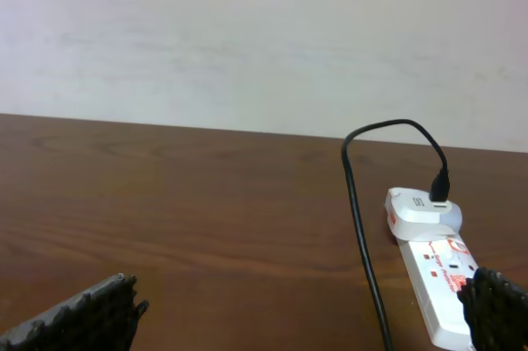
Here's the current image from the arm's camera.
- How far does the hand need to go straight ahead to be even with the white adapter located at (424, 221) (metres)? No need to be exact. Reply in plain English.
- To be level with the white adapter located at (424, 221), the gripper must still advance 0.21 metres.
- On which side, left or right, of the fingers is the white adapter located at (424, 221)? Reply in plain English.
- Relative to the end effector, the white adapter located at (424, 221) falls on the right.
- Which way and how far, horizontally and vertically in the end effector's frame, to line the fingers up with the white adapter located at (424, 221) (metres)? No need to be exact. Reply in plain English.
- The in-plane displacement from the gripper axis to the white adapter located at (424, 221) amounts to 0.13 metres right and 0.10 metres down.
